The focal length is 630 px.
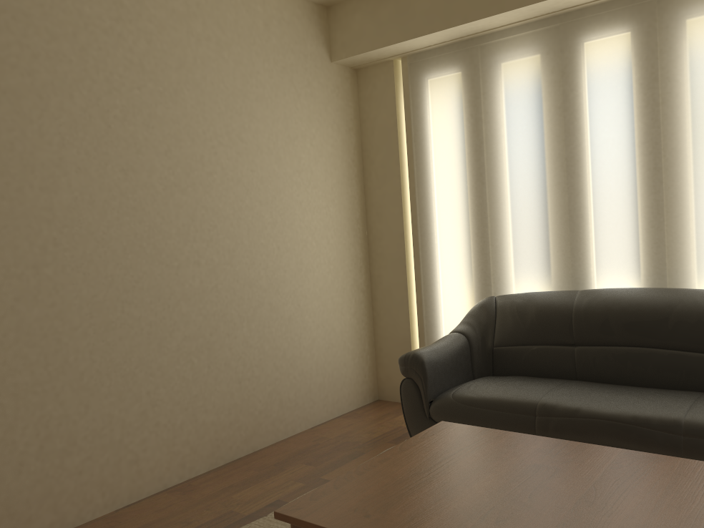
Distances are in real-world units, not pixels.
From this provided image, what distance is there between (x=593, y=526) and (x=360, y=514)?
0.67 metres

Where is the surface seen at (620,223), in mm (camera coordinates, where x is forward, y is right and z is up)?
(3777, 1600, 241)

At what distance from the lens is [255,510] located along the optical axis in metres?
3.15

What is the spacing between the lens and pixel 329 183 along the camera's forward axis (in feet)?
15.2

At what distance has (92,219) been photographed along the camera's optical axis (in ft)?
10.5

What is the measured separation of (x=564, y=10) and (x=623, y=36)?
0.39 metres

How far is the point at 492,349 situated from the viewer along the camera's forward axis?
12.8 feet

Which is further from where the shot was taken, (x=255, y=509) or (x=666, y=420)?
(x=255, y=509)

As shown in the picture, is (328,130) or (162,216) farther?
(328,130)

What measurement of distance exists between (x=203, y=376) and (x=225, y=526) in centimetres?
97

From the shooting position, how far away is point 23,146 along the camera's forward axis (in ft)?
9.68

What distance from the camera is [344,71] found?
15.8ft

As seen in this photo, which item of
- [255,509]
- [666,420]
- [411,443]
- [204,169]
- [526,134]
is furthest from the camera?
[526,134]

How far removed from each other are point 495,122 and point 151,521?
10.3 ft

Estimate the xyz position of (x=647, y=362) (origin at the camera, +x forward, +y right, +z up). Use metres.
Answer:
(3.32, 1.55, -0.52)

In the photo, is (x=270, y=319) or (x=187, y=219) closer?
(x=187, y=219)

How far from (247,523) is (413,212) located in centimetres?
252

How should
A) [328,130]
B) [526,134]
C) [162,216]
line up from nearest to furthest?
[162,216]
[526,134]
[328,130]

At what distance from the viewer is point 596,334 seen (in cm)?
350

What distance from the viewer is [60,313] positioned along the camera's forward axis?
307 cm

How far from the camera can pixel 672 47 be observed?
3.53 metres

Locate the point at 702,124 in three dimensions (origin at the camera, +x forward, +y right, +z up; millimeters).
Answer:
(3469, 1915, 761)

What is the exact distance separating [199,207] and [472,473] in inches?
89.4
